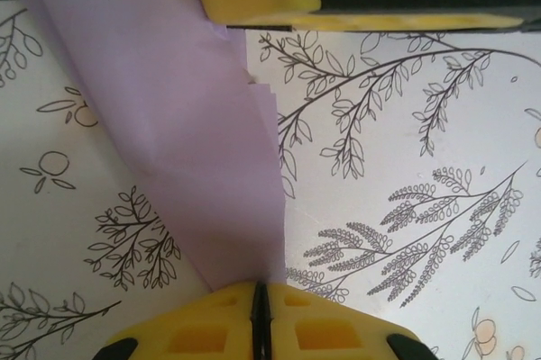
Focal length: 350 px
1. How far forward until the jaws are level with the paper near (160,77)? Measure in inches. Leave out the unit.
0.6
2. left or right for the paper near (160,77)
left
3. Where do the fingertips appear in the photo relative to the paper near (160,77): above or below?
below
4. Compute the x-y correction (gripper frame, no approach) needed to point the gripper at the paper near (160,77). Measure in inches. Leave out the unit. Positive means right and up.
-0.9, 2.2
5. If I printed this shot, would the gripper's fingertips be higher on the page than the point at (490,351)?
yes
